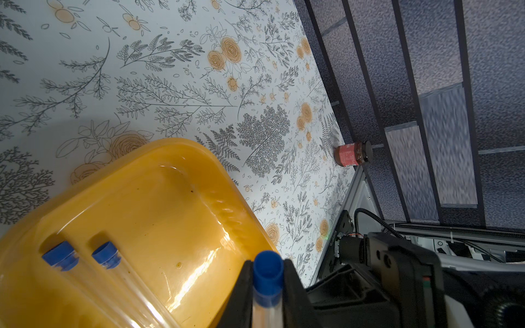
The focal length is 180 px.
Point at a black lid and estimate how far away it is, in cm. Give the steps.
Pixel: (367, 145)
Edges: (366, 141), (367, 162)
Size in the image = √((367 - 366)² + (162 - 141)²) = 21 px
Actual size ≈ 5.0 cm
Distance = focal length × actual size / size in the image = 180 × 5.0 / 21 = 42.9 cm
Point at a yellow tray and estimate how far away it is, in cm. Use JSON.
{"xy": [163, 202], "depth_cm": 21.0}
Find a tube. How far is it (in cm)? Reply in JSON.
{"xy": [268, 265], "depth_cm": 8.6}
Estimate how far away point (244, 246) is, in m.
0.270
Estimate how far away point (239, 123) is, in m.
0.303
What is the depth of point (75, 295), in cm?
15.4
